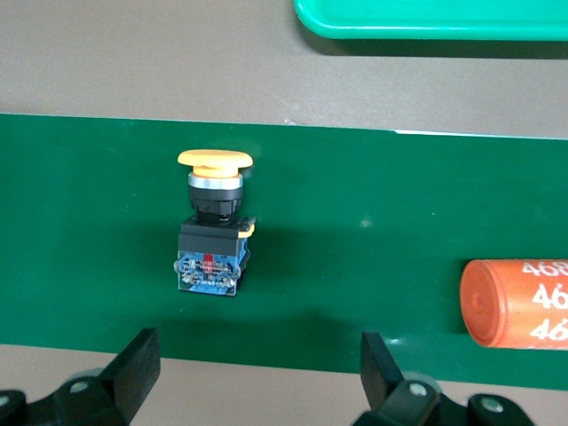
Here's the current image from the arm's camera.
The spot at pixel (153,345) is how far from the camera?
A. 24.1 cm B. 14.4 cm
B. 14.4 cm
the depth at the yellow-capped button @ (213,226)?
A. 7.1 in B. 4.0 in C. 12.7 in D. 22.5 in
A. 7.1 in
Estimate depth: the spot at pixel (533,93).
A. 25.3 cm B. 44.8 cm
A. 25.3 cm
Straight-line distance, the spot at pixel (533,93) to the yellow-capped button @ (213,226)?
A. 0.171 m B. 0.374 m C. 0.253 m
C. 0.253 m
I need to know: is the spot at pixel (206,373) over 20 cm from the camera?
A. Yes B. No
A. Yes
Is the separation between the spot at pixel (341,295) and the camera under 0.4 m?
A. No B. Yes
B. Yes
